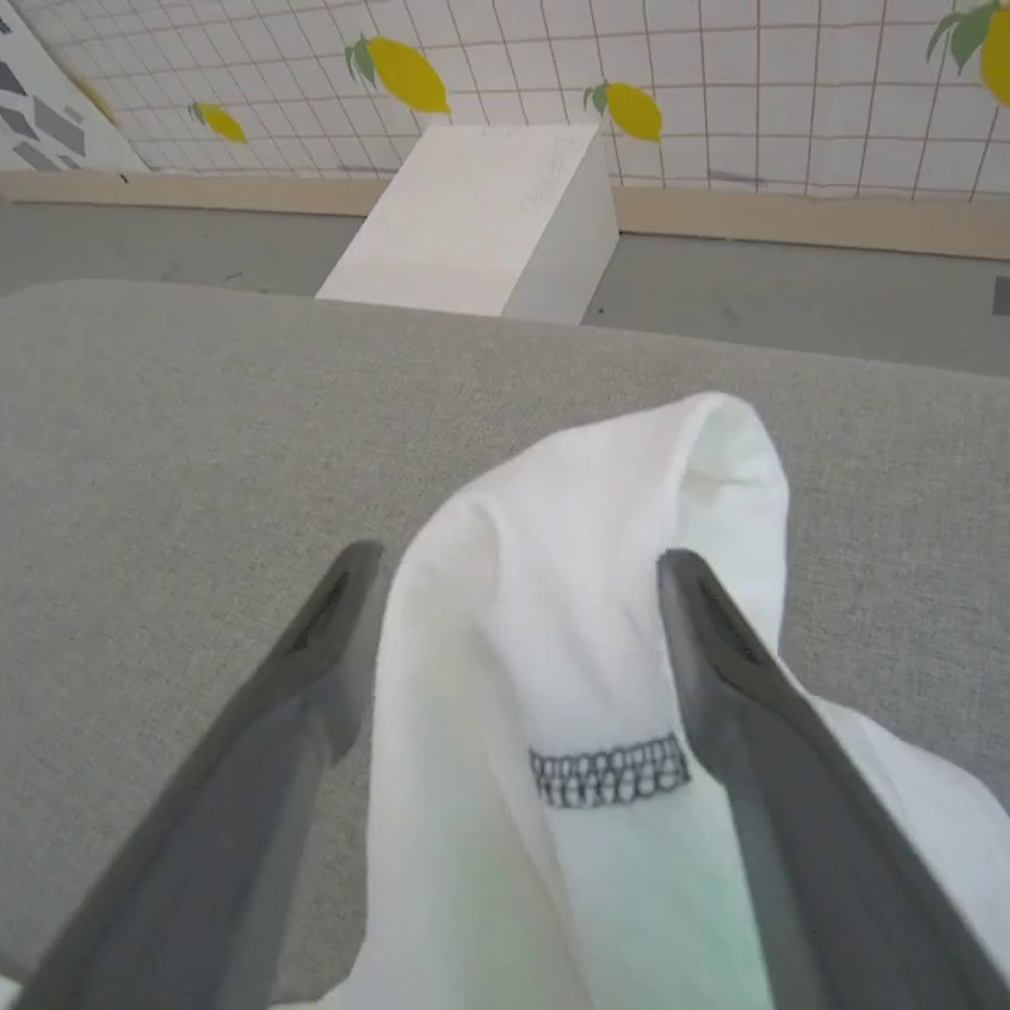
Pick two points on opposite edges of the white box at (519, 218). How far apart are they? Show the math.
Physical size ~ 27.9 cm
Edges: (376, 205), (616, 227)
Size in the image = sqrt((616 - 376)**2 + (227 - 205)**2) = 241 px
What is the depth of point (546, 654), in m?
0.11
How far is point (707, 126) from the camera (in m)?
0.68
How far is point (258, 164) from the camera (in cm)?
100.8
